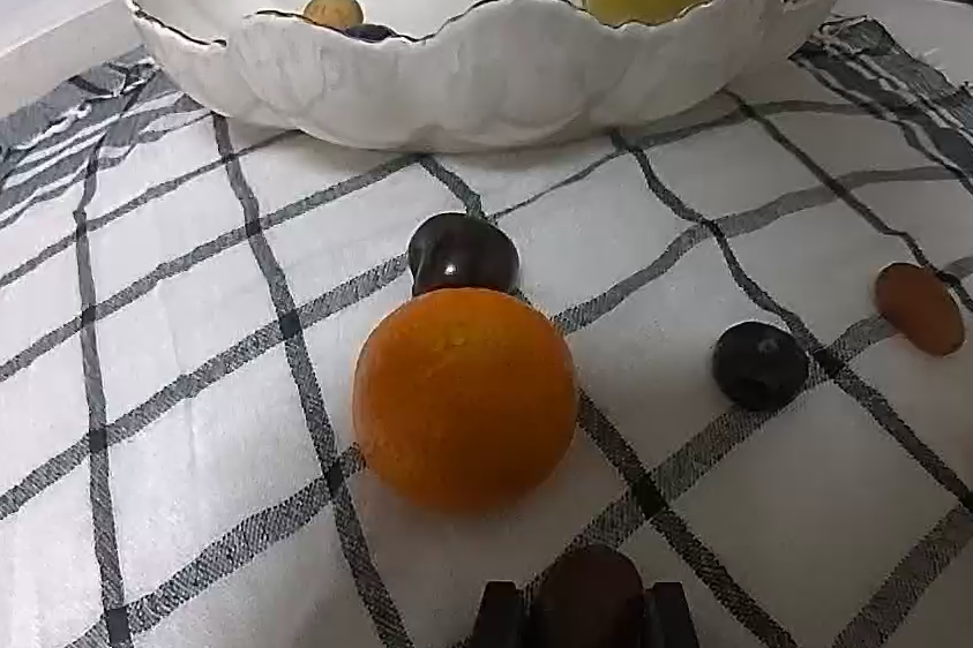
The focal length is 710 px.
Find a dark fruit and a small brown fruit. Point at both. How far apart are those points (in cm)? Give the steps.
Dark fruit: at (760, 364), depth: about 15.7 cm
Small brown fruit: at (907, 292), depth: about 17.5 cm
Offset in the image plane: about 5.2 cm
Depth offset = 17.5 - 15.7 = 1.8 cm
Total distance = sqrt(offset in the image plane^2 + depth offset^2) = sqrt(5.2^2 + 1.8^2) = 5.5 cm
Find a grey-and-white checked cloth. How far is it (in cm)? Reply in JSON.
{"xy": [35, 521], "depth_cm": 13.6}
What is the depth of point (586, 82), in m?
0.176
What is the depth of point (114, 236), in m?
0.203
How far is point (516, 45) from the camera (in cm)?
15.3
